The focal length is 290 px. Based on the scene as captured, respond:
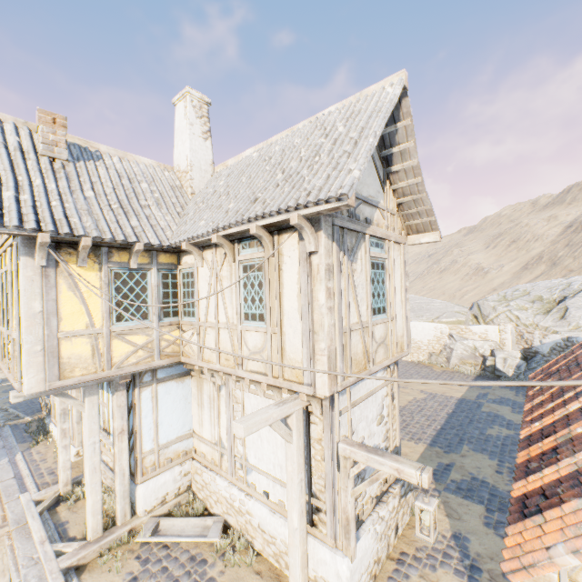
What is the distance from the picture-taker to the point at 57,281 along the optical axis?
580 centimetres

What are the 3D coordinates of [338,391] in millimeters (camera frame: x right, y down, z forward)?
(877, 1845, 5344)

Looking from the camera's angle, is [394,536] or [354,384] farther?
[394,536]

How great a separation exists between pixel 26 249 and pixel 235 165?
5.57 m

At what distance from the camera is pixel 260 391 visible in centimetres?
649

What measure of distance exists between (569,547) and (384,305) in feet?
14.8

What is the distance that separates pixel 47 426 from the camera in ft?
41.9

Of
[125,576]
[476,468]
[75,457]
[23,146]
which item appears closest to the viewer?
[125,576]

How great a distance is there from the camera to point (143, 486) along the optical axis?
24.1ft

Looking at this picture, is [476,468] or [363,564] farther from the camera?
[476,468]

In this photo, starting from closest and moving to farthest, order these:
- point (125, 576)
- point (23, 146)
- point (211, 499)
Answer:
point (125, 576) < point (23, 146) < point (211, 499)

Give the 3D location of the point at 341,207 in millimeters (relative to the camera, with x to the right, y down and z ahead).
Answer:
(725, -1195, 4180)

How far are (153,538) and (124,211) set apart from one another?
25.0 feet

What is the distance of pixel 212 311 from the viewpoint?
22.2ft

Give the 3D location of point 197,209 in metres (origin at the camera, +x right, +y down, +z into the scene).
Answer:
(-2.55, -2.23, 7.96)

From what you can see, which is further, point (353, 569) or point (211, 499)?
point (211, 499)

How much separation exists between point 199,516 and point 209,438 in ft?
6.04

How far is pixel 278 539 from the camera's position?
19.8 feet

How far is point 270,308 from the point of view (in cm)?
552

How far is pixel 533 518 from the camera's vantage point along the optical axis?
123 inches

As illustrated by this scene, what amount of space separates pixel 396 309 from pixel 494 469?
6.61 m

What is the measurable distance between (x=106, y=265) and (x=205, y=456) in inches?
225

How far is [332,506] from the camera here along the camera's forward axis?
5.37 metres
